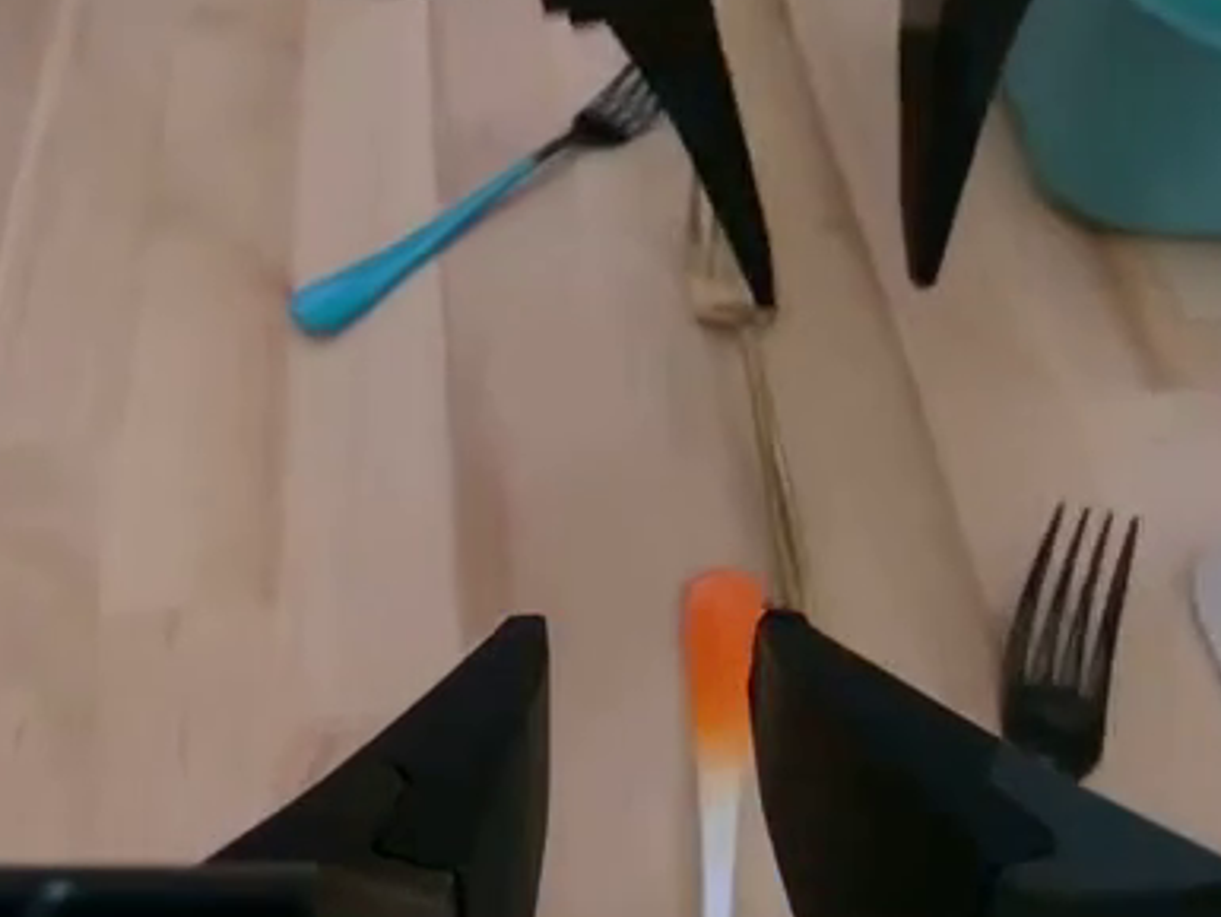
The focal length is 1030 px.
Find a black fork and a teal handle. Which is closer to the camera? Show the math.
Black fork: at (1060, 633), depth ≈ 26.6 cm
Teal handle: at (328, 306), depth ≈ 31.0 cm
Comparison: 26.6 < 31.0
Answer: black fork
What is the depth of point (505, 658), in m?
0.09
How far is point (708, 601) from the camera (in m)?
0.27
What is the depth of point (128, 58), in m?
0.37
